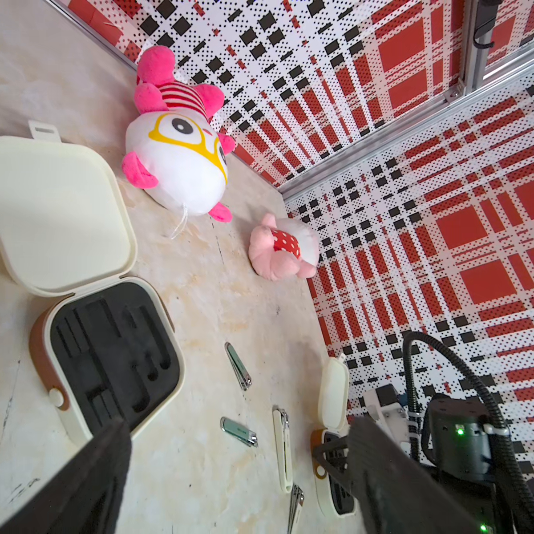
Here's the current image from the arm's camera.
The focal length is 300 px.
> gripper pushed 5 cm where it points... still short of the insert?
yes
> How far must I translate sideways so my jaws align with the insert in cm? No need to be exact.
9 cm to the left
